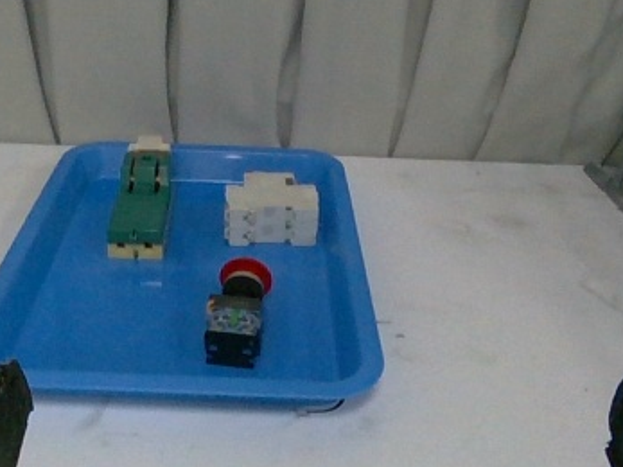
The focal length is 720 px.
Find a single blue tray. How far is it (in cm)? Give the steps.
Location: (61, 318)
Edge pixels: (1, 264), (367, 282)
Size in pixels = √((367 - 1)² + (282 - 264)²) = 366 px
True size ≈ 26.1 cm
Distance = focal length × true size / size in pixels = 720 × 26.1 / 366 = 51.3 cm
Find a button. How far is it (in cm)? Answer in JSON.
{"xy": [237, 315], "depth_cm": 46.9}
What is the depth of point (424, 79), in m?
0.681
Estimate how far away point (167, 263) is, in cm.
57.1
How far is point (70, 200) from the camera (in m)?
0.630
